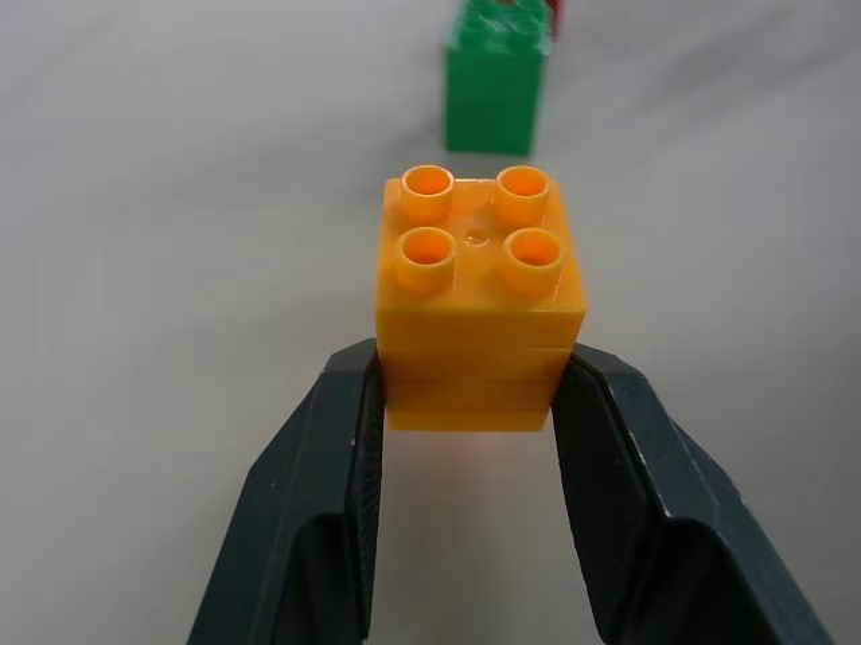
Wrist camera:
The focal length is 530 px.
Operator: quick check: the green cube located at (498,47) or the orange-yellow cube located at (482,298) closer to cam?
Robot: orange-yellow cube
Operator: narrower than 0.71 inches, the orange-yellow cube located at (482,298)? Return a boolean.
Robot: false
Operator: How much does the orange-yellow cube located at (482,298) measure along its longest side? In inches, please.
Robot: 2
